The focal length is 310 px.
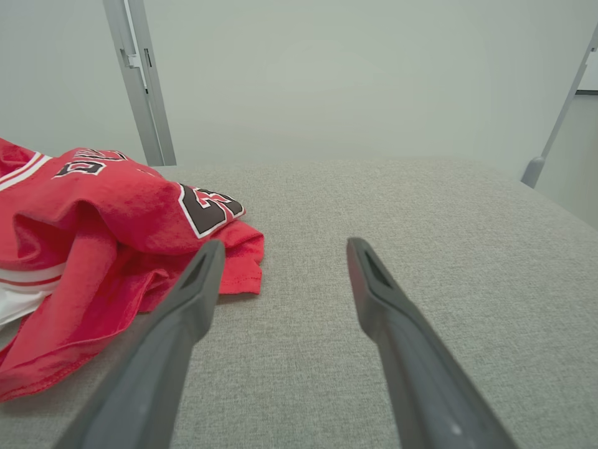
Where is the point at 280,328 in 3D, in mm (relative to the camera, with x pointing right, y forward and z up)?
(-13, 213, -73)

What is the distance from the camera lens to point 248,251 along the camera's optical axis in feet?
0.85

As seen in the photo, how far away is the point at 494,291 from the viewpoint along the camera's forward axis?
0.830 feet

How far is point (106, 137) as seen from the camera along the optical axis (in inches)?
27.47

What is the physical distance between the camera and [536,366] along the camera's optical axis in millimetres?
205

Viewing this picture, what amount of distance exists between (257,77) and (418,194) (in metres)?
0.47

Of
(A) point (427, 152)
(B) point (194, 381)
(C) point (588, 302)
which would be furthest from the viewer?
(A) point (427, 152)

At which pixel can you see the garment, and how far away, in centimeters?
[80,219], 18.5 centimeters

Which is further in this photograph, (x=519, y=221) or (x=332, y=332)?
(x=519, y=221)

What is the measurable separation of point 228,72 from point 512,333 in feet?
2.19

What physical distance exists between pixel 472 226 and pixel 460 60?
553 mm

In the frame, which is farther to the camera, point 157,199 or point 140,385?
point 157,199

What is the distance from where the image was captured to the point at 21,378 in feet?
0.47

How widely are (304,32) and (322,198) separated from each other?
457 mm

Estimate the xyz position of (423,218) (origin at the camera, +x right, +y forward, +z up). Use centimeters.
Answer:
(12.9, 33.3, 0.6)

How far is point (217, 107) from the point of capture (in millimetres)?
692

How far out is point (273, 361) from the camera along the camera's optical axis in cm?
19.5

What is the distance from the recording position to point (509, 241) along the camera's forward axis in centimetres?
31.0
